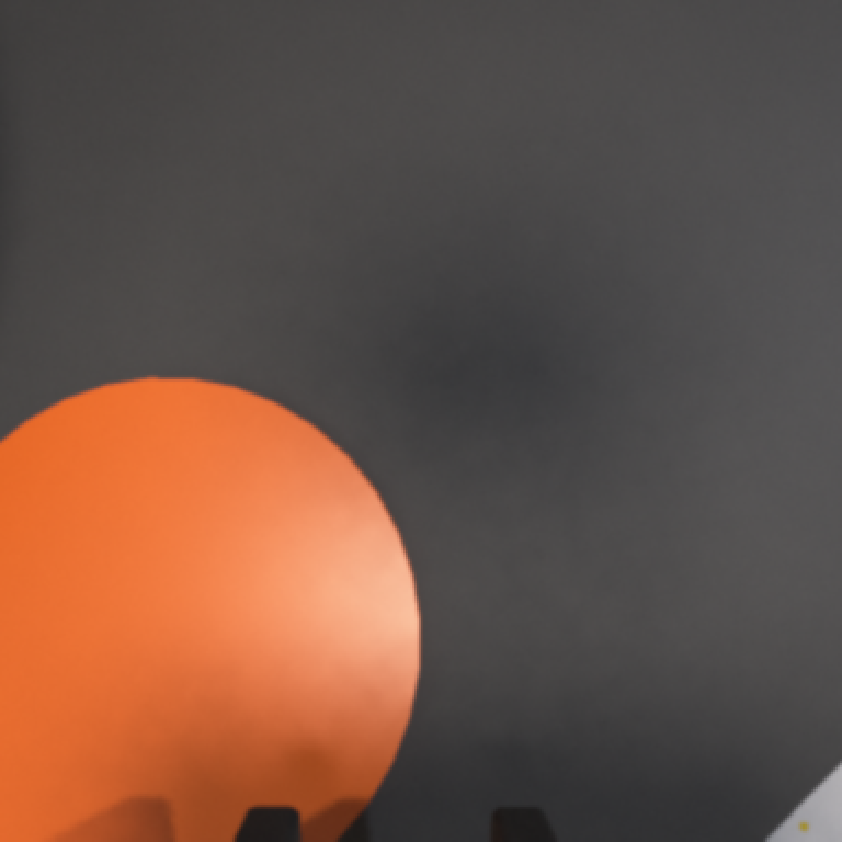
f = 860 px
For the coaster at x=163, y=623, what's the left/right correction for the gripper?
Left by 1.6 inches.
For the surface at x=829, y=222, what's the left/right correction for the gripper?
Right by 3.0 inches.
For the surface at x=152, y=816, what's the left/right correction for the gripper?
Left by 1.7 inches.
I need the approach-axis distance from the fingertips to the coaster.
1.4 inches.
